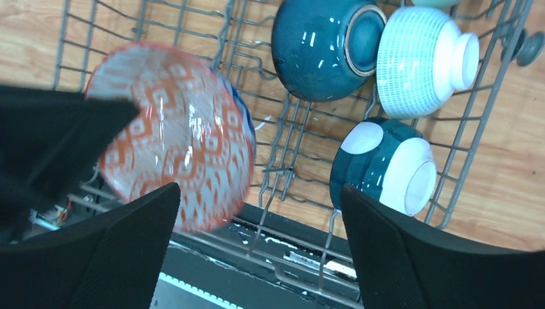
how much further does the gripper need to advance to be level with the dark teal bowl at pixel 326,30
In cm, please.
It's 15.0 cm.
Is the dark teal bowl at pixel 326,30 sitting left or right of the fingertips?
Easy: right.
